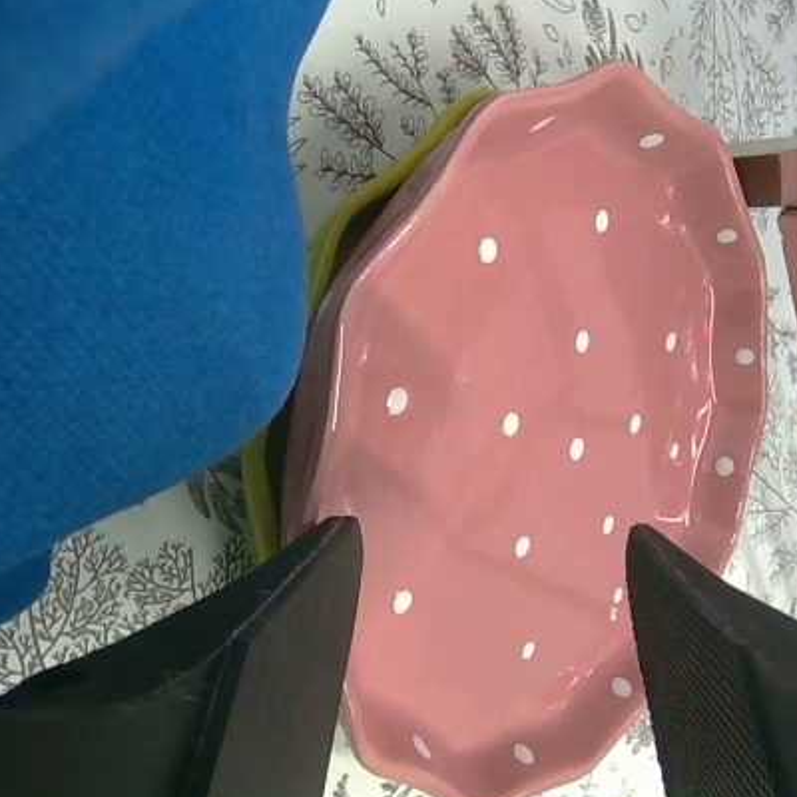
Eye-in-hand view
With respect to the gripper tips, the lateral displacement of the pink plate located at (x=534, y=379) is 12 mm to the right.
